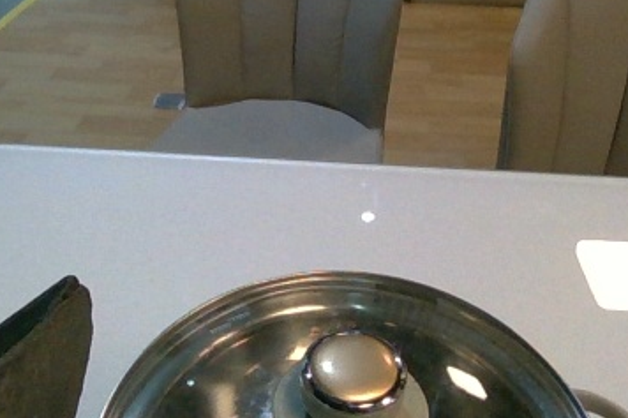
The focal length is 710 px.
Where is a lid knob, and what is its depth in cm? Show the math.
Pixel: (353, 374)
Endpoints: (302, 368), (398, 400)
Apparent size = √((398 − 302)² + (400 − 368)²) = 101 px
Real size ≈ 4.2 cm
Depth = focal length × real size ÷ apparent size = 710 × 4.2 ÷ 101 = 29.5 cm
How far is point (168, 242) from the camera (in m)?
0.70
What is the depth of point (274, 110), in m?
1.59
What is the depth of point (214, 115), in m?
1.57
